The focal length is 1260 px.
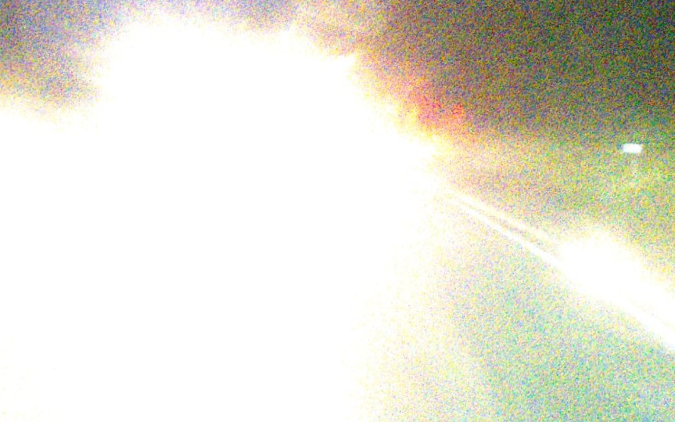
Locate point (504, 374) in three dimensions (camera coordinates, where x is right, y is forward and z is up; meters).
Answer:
(1.04, 7.90, -0.97)

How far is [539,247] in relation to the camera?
51.3 ft

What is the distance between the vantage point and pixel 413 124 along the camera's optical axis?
23.2 metres

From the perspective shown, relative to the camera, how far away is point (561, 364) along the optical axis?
7976 mm

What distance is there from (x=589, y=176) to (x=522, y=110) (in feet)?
76.2

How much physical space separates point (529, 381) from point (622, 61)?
1057 inches

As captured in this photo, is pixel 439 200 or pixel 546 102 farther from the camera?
pixel 546 102

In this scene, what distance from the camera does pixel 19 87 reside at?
40597mm

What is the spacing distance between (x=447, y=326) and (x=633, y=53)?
84.4 feet

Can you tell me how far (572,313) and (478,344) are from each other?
2.08 metres

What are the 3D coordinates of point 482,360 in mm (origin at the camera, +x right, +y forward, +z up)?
(933, 8092, -907)

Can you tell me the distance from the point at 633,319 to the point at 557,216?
734 cm

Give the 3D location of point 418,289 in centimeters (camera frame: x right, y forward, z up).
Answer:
(74, 1162, -68)

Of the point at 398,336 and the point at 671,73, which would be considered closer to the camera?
the point at 398,336

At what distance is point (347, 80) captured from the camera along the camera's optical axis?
2317 cm

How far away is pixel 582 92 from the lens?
36.7 m

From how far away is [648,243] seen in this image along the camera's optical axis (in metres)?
12.8

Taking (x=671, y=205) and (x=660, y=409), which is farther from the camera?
(x=671, y=205)

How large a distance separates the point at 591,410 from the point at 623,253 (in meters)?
6.75

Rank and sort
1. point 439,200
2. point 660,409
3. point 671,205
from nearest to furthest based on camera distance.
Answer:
point 660,409 → point 671,205 → point 439,200

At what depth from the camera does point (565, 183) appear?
2467cm

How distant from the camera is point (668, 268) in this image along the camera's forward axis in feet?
38.5

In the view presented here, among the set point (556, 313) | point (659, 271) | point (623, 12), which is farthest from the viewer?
point (623, 12)
